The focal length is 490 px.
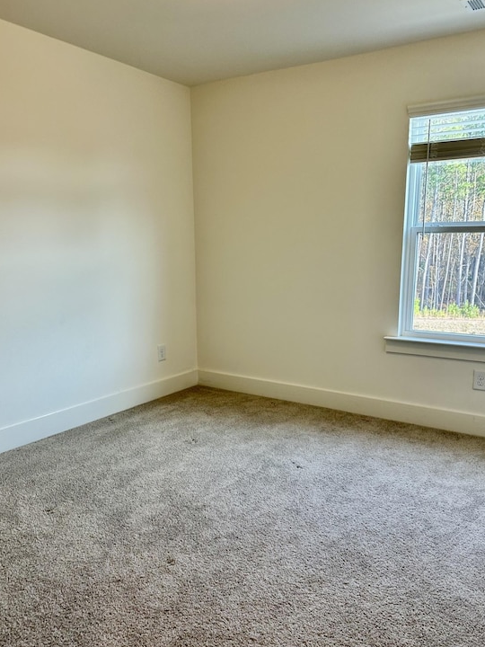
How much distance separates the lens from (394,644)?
1451mm

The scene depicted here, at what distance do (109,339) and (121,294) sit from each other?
34 centimetres

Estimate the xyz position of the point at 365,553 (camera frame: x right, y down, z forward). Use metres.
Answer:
(0.49, 0.92, 1.90)

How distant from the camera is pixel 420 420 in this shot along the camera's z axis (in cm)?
323

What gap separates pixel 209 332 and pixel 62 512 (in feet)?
7.12

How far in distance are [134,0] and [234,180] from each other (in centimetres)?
151

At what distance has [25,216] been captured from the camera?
2.92 m

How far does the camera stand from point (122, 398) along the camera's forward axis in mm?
3606

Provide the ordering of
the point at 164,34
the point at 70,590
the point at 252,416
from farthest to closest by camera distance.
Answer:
the point at 252,416 → the point at 164,34 → the point at 70,590

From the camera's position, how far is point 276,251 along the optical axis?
3.70 m

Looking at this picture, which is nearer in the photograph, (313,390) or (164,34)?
(164,34)

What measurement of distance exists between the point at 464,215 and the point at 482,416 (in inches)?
50.0

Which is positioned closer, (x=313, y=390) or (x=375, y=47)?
(x=375, y=47)

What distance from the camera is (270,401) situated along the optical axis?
3.79 metres

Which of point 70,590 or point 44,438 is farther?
point 44,438

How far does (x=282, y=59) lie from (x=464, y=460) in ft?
9.13

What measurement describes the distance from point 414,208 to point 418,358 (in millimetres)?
984

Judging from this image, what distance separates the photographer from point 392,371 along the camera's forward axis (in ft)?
10.9

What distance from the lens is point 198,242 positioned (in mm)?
4119

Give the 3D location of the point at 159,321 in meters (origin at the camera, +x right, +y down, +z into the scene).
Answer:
(-0.66, -0.02, 3.88)

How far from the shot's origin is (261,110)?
362cm

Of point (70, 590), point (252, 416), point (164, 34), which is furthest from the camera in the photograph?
point (252, 416)

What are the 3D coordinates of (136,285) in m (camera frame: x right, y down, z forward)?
(-0.79, -0.28, 3.67)
